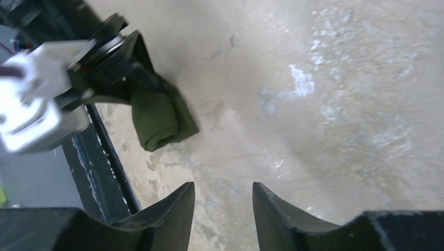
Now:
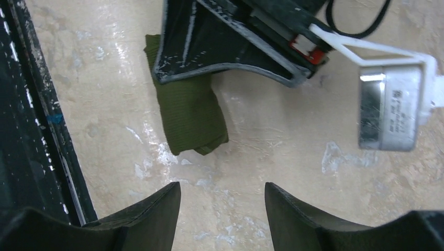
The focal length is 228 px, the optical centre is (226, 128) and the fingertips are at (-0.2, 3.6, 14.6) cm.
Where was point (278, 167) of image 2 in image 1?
[226, 129]
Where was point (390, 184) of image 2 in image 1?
[342, 104]
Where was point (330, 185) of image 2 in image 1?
[275, 129]
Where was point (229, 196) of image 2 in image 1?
[201, 166]
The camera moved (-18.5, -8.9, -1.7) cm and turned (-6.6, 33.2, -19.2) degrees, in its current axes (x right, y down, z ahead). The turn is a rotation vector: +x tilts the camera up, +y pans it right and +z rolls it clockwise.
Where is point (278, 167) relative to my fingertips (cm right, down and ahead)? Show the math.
Same point in image 1: (226, 129)
Lens distortion: small
Corrected for the turn = (226, 129) rotated by (6.6, -33.2, 19.2) degrees = (84, 74)
Parallax in x = 84 − 278 = -194 px
Pixels from centre = 84 − 226 = -142 px
Depth = (focal length × move right − pixels from centre × move ahead) ÷ parallax = (228 × (-18.5) − (-142) × (-1.7)) ÷ (-194) = (-4218 − 241.4) ÷ (-194) = -4459.4 ÷ (-194) = 23.0 cm
Right of the camera = (x − centre x) × depth ÷ focal length = (278 − 226) × 23.0 ÷ 228 = 5.2 cm
Down from the camera = (y − centre y) × depth ÷ focal length = (167 − 128) × 23.0 ÷ 228 = 3.9 cm
From the fingertips = (right, down, depth) − fingertips = (5.2, 3.9, 23.0) − (-0.2, 3.6, 14.6) = (5.4, 0.3, 8.4) cm
Between the fingers? no
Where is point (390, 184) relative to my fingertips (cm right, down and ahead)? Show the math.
Same point in image 1: (342, 104)
Lens distortion: small
Corrected for the turn = (342, 104) rotated by (6.6, -33.2, 19.2) degrees = (209, 96)
Parallax in x = 209 − 390 = -181 px
Pixels from centre = 209 − 226 = -17 px
Depth = (focal length × move right − pixels from centre × move ahead) ÷ parallax = (228 × (-18.5) − (-17) × (-1.7)) ÷ (-181) = (-4218 − 28.9) ÷ (-181) = -4246.9 ÷ (-181) = 23.5 cm
Right of the camera ≈ 17.2 cm
Down from the camera ≈ 5.9 cm
From the fingertips = (right, down, depth) − fingertips = (17.2, 5.9, 23.5) − (-0.2, 3.6, 14.6) = (17.4, 2.3, 8.9) cm
Between the fingers? no
